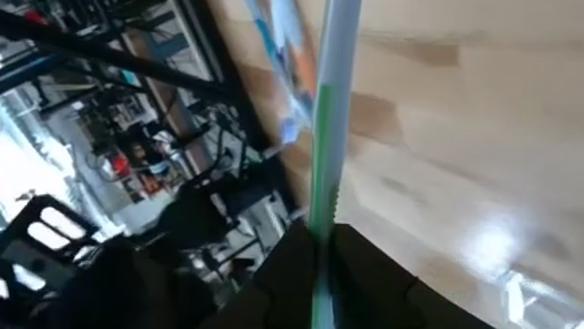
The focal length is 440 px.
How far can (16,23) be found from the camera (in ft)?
1.452

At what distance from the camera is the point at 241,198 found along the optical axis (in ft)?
2.023

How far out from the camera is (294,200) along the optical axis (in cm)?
63.8

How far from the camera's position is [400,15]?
0.238 meters

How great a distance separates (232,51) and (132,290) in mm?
385

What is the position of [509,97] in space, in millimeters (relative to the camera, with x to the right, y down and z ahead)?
(101, -31, 203)

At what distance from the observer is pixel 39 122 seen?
3.707m

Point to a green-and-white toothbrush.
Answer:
(335, 100)

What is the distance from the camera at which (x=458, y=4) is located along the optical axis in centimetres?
20.0

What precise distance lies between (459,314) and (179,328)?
0.160 metres

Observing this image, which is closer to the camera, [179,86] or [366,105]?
[366,105]

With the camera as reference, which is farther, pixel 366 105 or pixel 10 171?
pixel 10 171

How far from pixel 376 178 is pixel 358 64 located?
11.5 centimetres

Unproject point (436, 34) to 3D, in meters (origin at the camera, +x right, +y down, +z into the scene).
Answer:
(0.073, -0.066, 0.222)

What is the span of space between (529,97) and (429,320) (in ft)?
0.546

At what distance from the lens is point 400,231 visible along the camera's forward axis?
1.292ft

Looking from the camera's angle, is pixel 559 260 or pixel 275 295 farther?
pixel 559 260

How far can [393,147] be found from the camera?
0.322 metres
